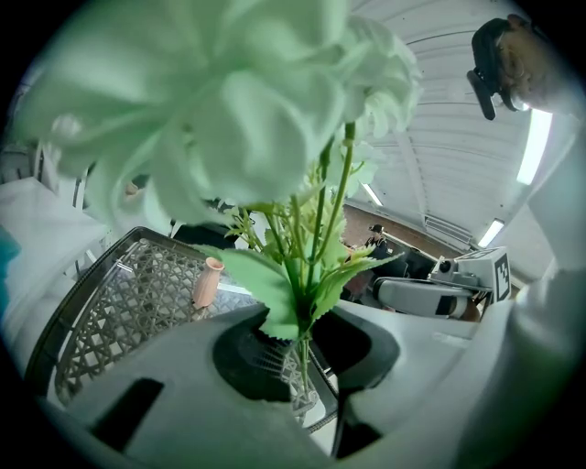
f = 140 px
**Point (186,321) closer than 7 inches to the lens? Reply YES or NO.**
NO.

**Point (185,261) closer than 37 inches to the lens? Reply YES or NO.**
YES.

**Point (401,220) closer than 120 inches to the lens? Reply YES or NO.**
NO.

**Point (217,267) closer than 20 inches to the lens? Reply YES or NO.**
YES.

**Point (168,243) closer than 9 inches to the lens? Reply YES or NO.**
NO.

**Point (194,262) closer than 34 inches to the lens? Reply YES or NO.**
YES.

